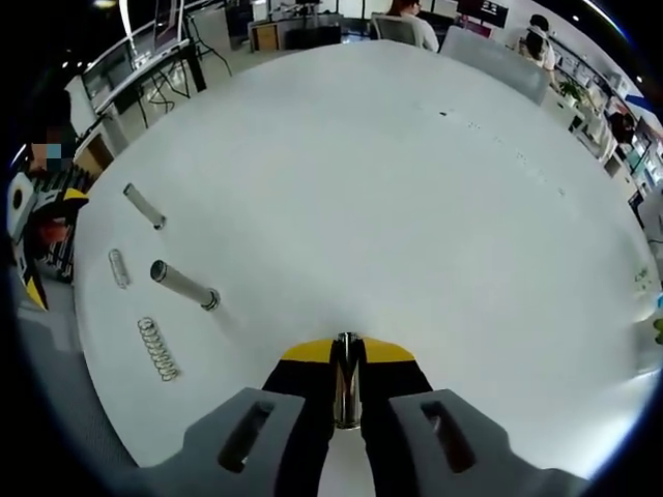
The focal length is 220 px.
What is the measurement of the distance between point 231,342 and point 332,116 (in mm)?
268

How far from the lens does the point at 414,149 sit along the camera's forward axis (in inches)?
8.41

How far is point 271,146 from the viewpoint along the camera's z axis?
218mm

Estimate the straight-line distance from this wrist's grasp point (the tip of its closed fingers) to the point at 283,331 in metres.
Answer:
0.040

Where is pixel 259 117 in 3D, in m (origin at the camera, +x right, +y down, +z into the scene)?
(-0.112, -0.179, 0.256)

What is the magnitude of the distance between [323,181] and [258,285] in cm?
10.4

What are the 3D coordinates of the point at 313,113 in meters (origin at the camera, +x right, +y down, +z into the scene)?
(-0.034, -0.175, 0.253)

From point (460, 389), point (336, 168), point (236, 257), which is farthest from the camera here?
point (336, 168)

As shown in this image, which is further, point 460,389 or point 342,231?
point 342,231

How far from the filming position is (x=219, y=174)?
0.657 feet

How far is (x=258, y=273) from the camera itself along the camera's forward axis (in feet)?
0.484

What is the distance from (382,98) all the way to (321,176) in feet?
0.666

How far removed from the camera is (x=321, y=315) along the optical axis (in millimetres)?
134

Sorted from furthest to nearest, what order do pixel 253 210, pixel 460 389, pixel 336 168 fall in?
pixel 336 168
pixel 253 210
pixel 460 389

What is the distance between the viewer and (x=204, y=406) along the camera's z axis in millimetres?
99

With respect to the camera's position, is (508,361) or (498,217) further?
(498,217)

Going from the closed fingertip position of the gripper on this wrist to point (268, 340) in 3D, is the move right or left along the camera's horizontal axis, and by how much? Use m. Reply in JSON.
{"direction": "left", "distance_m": 0.049}

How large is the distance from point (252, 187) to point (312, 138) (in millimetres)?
90

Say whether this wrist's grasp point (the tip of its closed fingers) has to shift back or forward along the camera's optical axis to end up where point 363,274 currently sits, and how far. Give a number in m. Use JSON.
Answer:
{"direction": "forward", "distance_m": 0.022}

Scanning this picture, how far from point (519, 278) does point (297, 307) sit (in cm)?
18.3

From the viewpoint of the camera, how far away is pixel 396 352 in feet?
0.290

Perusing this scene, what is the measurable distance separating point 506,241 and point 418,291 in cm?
10.5

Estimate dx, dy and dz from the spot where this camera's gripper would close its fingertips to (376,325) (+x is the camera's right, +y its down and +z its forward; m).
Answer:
(0.019, -0.011, 0.005)

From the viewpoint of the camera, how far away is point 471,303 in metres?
0.134

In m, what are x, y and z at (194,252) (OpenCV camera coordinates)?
(-0.122, 0.006, 0.157)

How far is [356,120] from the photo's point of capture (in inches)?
9.52

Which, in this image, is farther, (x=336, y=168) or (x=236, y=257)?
(x=336, y=168)
